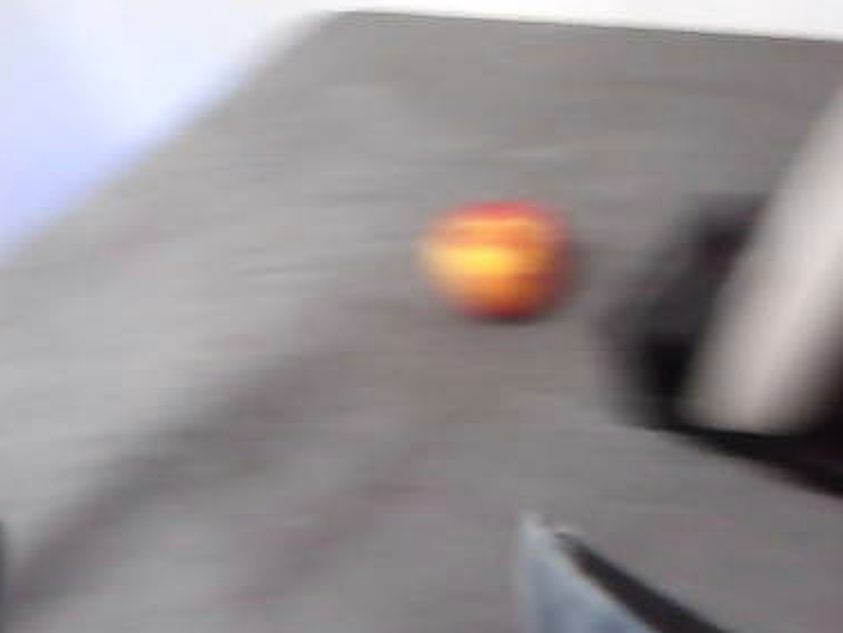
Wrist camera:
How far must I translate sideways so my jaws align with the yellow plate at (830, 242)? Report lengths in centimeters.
20.3 centimeters right.

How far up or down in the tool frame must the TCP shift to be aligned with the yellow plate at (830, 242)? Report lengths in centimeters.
2.8 centimeters down.

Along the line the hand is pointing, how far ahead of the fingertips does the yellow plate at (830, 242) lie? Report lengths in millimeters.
251 millimeters.

